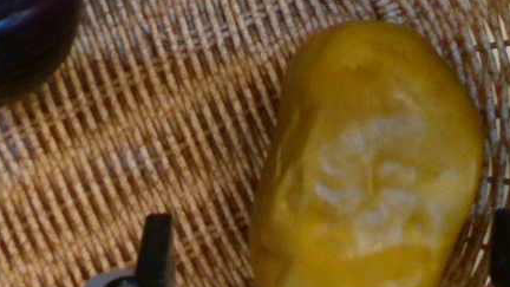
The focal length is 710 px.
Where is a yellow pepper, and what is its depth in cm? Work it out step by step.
Position in the image: (368, 186)
Edges: (268, 158), (468, 207)
Apparent span = √((468 − 268)² + (207 − 158)²) = 206 px
Physical span ≈ 5.5 cm
Depth = focal length × physical span ÷ apparent span = 710 × 5.5 ÷ 206 = 19.0 cm
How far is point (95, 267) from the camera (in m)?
0.244
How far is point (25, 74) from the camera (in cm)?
19.0
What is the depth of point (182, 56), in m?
0.244
